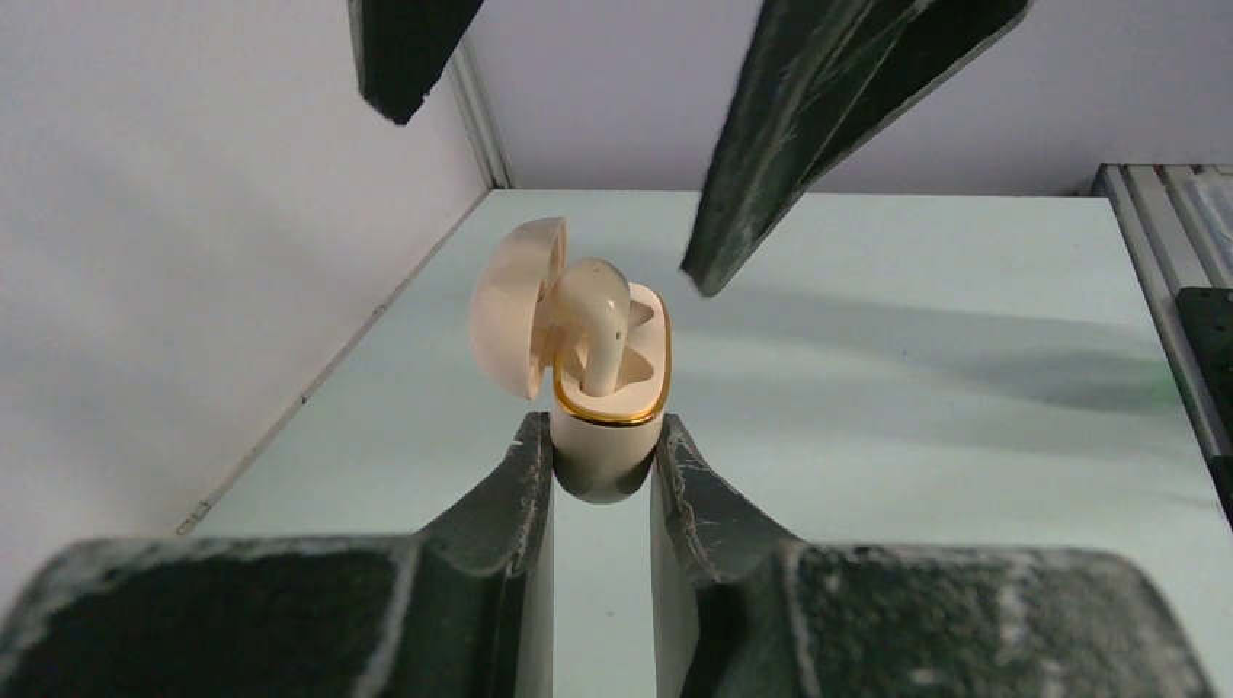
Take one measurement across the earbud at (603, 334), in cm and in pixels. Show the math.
Actual span ≈ 2.2 cm
Edges: (579, 260), (617, 378)
Apparent span = √((617 − 579)² + (378 − 260)²) = 124 px
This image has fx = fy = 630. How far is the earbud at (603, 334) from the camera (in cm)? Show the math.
Distance from the camera = focal length × actual span ÷ apparent span = 630 × 2.2 ÷ 124 = 11.2 cm
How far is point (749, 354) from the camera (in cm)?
54.0
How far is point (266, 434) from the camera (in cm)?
58.5
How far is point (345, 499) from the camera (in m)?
0.498
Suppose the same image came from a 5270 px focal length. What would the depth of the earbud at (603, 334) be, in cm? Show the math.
Distance from the camera = focal length × actual span ÷ apparent span = 5270 × 2.2 ÷ 124 = 93.5 cm
